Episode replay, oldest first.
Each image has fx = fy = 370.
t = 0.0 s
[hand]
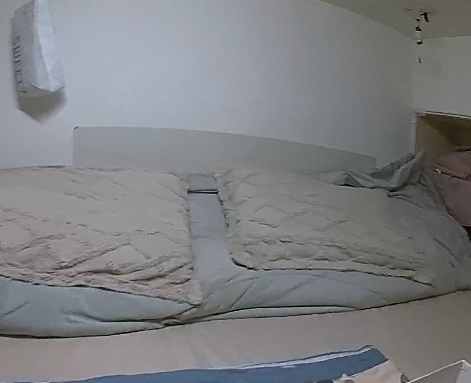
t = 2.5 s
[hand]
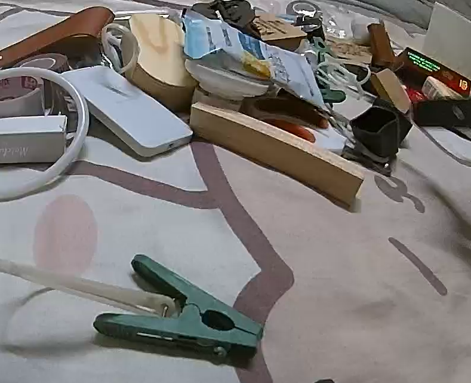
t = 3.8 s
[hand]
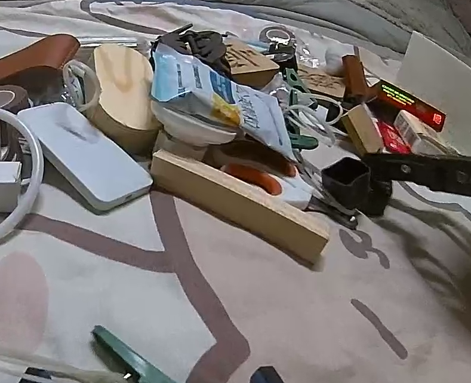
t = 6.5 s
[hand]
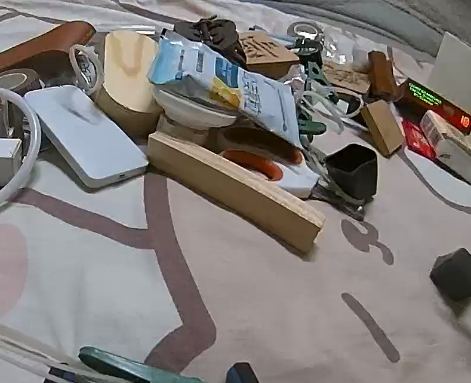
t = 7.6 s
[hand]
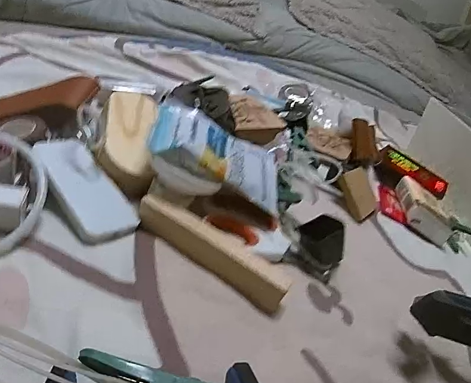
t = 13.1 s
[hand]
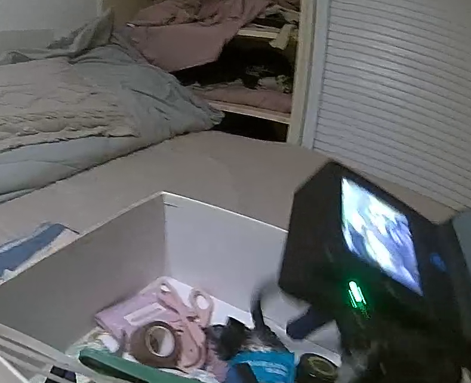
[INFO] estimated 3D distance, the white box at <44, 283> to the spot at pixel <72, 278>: 3.4 centimeters
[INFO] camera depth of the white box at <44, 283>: 27.4 centimeters
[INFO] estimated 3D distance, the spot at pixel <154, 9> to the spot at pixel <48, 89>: 64.2 centimeters
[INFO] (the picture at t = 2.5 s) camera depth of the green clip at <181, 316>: 10.8 centimeters
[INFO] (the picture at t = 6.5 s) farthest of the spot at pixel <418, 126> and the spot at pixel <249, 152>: the spot at pixel <418, 126>
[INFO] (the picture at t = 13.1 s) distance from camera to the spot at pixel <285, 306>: 38.4 centimeters
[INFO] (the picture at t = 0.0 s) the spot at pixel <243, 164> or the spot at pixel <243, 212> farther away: the spot at pixel <243, 164>
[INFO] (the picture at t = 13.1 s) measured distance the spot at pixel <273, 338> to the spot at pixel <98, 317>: 18.4 centimeters
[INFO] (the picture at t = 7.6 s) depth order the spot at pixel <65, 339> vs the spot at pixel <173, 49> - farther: the spot at pixel <173, 49>
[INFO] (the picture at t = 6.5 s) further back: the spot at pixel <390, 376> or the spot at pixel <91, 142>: the spot at pixel <91, 142>
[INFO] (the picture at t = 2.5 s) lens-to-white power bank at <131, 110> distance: 19.0 centimeters
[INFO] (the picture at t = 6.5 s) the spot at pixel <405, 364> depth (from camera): 13.3 centimeters
